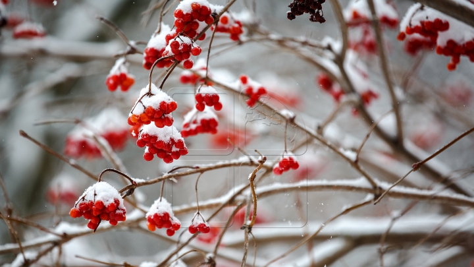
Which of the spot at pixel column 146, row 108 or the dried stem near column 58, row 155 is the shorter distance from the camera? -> spot at pixel column 146, row 108
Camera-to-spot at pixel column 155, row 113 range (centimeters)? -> 47.5
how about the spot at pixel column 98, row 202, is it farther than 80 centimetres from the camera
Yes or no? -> no
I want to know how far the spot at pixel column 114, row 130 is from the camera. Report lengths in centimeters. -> 91.9
